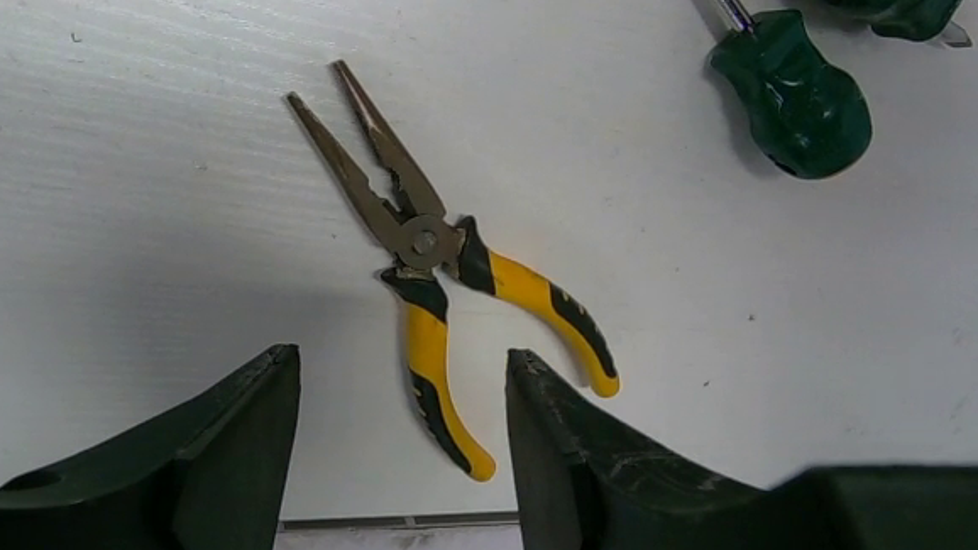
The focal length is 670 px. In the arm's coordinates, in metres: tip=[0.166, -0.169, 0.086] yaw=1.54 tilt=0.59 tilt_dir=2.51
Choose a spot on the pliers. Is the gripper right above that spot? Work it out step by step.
Pliers: pixel (412, 229)
Where the gripper would land: (328, 252)
Error right in the picture ≈ 0.025 m
Error up in the picture ≈ 0.009 m
Picture right, in the arm's axes = (cos(yaw), sin(yaw)) = (cos(1.54), sin(1.54)) = (0.031, 1.000)
Picture up, in the arm's axes = (-sin(yaw), cos(yaw)) = (-1.000, 0.031)
Move = error right · picture right + error up · picture up = 0.025 · (0.031, 1.000) + 0.009 · (-1.000, 0.031) = (-0.008, 0.025) m
Target = tip + move = (0.166, -0.169) + (-0.008, 0.025) = (0.158, -0.144) m
Length of the move = √((-0.008)² + 0.025²) = 0.026 m
Lined up (within 0.02 m)? 0.026 ≥ 0.02, so no
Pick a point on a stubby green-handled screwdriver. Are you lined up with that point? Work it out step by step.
Stubby green-handled screwdriver: pixel (811, 124)
Where the gripper would land: (328, 252)
Error right in the picture ≈ 0.157 m
Error up in the picture ≈ 0.037 m
Picture right, in the arm's axes = (cos(yaw), sin(yaw)) = (cos(1.54), sin(1.54)) = (0.031, 1.000)
Picture up, in the arm's axes = (-sin(yaw), cos(yaw)) = (-1.000, 0.031)
Move = error right · picture right + error up · picture up = 0.157 · (0.031, 1.000) + 0.037 · (-1.000, 0.031) = (-0.032, 0.158) m
Target = tip + move = (0.166, -0.169) + (-0.032, 0.158) = (0.134, -0.011) m
Length of the move = √((-0.032)² + 0.158²) = 0.161 m
Lined up (within 0.02 m)? 0.161 ≥ 0.02, so no
